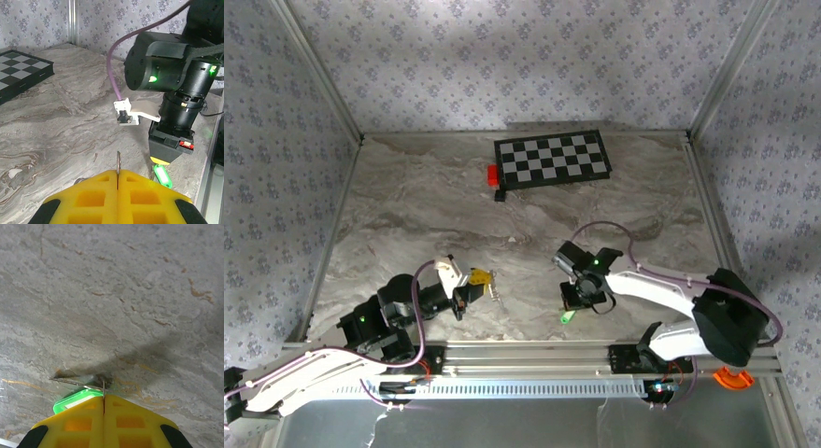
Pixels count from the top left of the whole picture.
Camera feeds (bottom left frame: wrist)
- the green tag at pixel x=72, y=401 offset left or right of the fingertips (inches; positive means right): -0.8
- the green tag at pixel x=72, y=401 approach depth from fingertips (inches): 0.8
